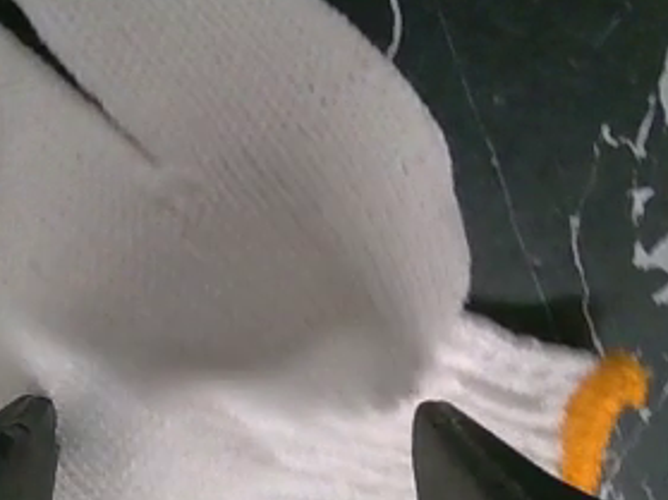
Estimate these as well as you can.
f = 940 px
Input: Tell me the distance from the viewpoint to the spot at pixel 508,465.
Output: 11.3 cm
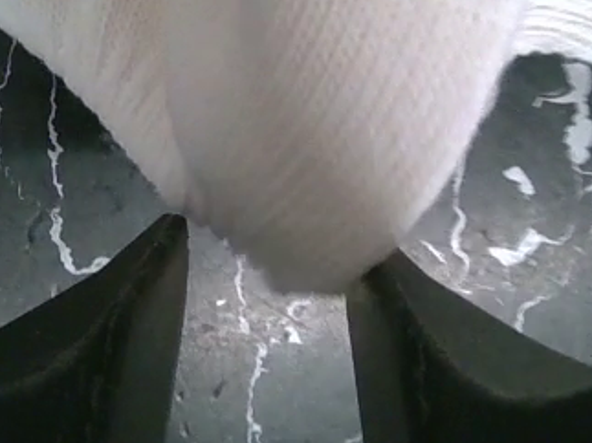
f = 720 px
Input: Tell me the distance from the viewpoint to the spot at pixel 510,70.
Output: 17.9 cm
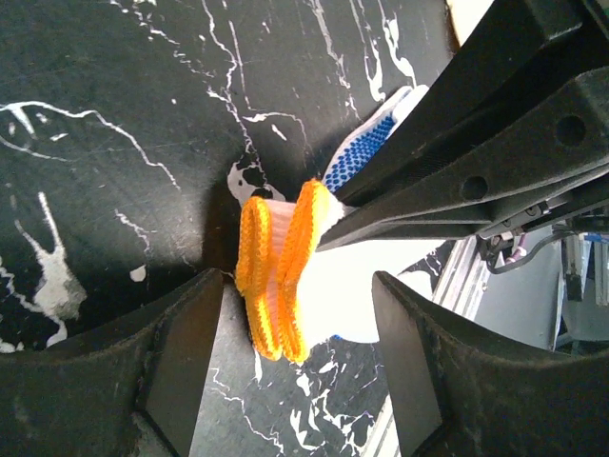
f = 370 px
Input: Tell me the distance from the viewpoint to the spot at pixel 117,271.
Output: 12.4 cm
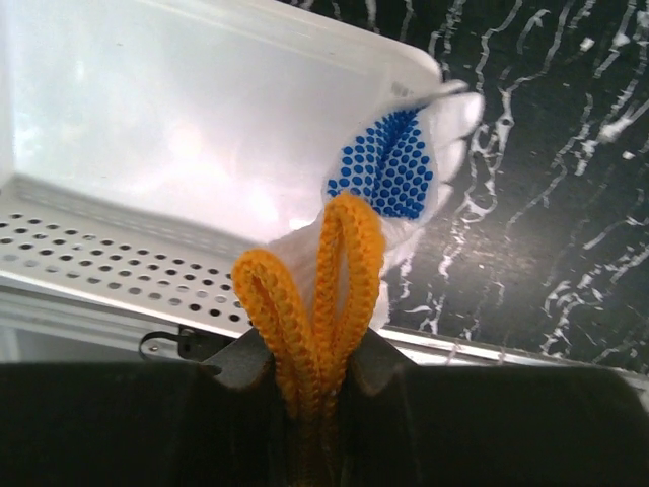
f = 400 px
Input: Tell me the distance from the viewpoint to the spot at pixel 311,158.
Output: 30.1 cm
